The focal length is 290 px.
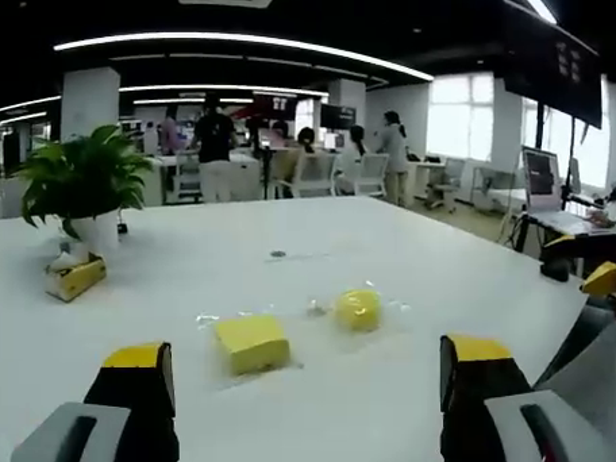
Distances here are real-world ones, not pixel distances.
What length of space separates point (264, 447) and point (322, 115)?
397.8cm

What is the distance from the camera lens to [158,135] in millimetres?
4913

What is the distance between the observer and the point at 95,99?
3.930m

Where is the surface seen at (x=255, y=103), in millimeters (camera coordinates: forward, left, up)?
(3344, 662, 1612)

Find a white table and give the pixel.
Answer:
(30, 347)

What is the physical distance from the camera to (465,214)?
4382 millimetres

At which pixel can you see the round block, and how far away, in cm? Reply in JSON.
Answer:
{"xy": [357, 310], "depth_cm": 43.6}

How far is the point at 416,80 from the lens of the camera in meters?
5.442

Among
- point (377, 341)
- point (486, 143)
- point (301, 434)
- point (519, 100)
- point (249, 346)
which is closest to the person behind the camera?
point (301, 434)

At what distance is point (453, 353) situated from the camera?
0.078 m

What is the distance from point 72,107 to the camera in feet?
11.874

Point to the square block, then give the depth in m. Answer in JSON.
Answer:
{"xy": [250, 342], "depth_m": 0.342}

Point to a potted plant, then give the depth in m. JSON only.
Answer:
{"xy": [84, 178], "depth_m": 0.460}

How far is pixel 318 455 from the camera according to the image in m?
0.226

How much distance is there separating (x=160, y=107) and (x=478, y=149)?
661.2cm

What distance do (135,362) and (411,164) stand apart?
4768 millimetres

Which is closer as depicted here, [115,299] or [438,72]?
[115,299]

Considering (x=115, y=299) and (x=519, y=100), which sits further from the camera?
(x=519, y=100)

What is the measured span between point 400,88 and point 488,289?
6.657 metres

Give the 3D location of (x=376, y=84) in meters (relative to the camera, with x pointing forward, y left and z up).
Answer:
(6.210, -1.685, 3.551)

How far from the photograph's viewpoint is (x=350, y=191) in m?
3.335
